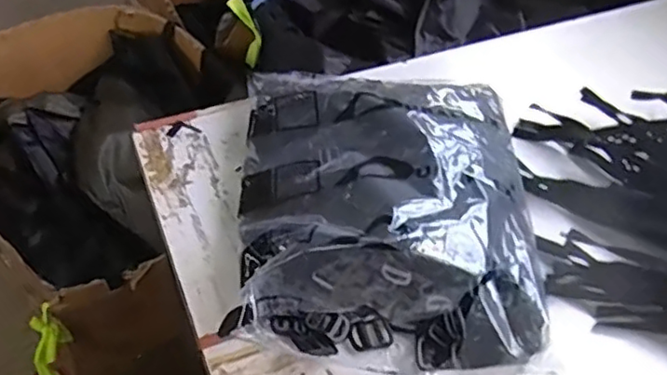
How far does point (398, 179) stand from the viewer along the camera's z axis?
55.0 cm

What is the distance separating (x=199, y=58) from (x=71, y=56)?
0.25 meters

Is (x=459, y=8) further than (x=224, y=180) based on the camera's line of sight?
Yes

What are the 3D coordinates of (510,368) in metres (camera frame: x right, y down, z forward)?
(0.137, 0.141, 0.497)

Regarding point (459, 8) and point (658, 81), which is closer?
point (658, 81)

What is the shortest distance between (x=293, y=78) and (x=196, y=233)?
196mm

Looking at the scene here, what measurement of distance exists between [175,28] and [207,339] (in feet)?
2.43

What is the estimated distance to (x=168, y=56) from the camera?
1.12 metres

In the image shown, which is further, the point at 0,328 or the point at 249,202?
the point at 0,328

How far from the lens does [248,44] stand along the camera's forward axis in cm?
110.0

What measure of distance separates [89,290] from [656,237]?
2.117 feet

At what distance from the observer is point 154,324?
37.62 inches

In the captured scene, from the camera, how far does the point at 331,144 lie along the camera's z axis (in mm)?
601

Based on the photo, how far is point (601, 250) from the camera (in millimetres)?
578

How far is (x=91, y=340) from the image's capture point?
914 millimetres

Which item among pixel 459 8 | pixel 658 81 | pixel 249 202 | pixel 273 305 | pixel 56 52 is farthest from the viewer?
pixel 56 52

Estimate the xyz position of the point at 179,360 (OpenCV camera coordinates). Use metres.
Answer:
(-0.246, 0.277, 0.978)

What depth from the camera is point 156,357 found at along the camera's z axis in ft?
3.17

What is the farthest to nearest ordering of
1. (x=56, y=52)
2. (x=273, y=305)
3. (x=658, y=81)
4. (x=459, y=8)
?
(x=56, y=52) > (x=459, y=8) > (x=658, y=81) > (x=273, y=305)

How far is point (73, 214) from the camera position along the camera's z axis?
1028 millimetres

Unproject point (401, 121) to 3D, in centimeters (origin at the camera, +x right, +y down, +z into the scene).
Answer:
(6.4, -6.2, 59.7)

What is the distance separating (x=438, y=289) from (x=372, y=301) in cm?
5.6

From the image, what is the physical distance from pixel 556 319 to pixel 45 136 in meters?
0.89
